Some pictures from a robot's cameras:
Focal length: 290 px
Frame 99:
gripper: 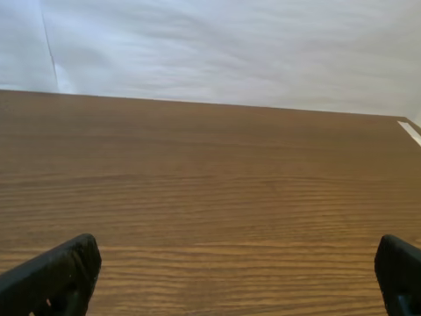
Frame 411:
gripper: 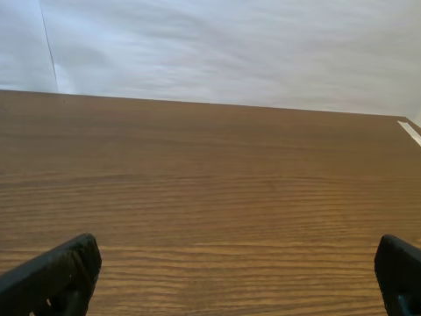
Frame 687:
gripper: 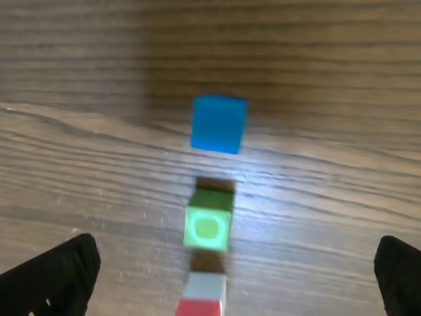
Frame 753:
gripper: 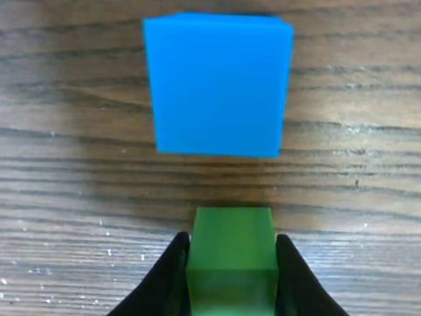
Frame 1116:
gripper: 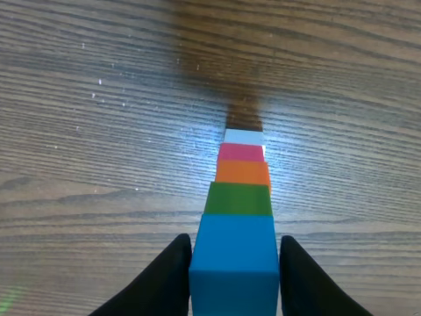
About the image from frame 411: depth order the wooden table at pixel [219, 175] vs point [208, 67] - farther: point [208, 67]
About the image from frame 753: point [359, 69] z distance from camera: 7.5 centimetres
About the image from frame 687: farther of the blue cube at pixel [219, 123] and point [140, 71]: point [140, 71]
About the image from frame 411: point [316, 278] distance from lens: 28.7 centimetres
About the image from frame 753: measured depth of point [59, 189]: 10.6 centimetres
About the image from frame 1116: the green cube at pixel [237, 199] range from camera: 10.4 centimetres
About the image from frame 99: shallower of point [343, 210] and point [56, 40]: point [343, 210]
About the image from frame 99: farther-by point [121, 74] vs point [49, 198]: 23.0 centimetres
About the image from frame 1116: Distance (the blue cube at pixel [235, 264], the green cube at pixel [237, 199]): 3.0 centimetres
